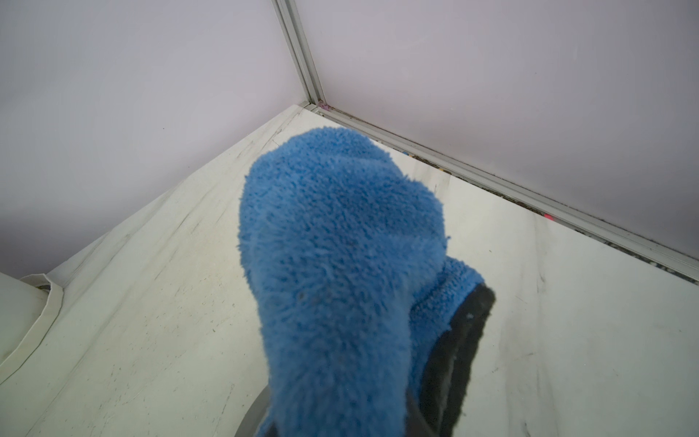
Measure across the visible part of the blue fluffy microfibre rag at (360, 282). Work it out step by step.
Real span ≈ 8.3 cm
Opposite edges: (247, 282), (484, 282)
Span in pixels = 484 - 247 = 237 px
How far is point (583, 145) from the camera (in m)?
0.252
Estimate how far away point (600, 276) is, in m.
0.213
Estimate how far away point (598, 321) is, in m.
0.194
